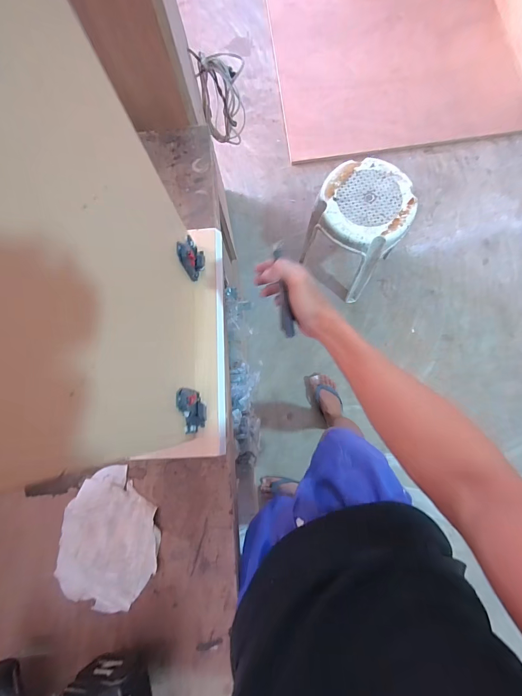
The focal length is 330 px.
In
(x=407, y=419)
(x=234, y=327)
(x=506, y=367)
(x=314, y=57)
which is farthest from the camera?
(x=314, y=57)

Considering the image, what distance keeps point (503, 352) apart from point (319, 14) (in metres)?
2.157

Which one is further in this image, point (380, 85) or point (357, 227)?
point (380, 85)

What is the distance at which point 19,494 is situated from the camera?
0.562 m

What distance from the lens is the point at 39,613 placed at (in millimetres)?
539

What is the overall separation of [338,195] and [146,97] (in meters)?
0.641

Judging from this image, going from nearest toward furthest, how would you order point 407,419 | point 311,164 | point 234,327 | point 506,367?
point 407,419
point 234,327
point 506,367
point 311,164

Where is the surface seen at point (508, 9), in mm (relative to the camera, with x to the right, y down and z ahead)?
(1380, -1887, 1825)

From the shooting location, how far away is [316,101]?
1.815 metres

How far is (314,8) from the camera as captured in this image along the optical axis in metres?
1.922

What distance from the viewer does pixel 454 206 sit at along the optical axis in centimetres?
160.4

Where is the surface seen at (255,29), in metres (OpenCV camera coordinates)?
(-0.029, -1.864, 1.917)

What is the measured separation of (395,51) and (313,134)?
0.746 meters

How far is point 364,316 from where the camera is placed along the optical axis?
1.434m

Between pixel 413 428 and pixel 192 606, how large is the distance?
461mm

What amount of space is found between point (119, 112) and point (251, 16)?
93.50 inches

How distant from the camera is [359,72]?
1.861m

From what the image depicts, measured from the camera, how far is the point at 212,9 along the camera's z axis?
1.972 metres

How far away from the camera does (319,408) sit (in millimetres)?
1364

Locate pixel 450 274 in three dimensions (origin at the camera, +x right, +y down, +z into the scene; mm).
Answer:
(870, -336, 1503)

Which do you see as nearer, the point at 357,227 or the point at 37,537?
the point at 37,537

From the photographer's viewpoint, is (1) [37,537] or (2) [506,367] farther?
(2) [506,367]

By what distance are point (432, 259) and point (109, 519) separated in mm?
1579
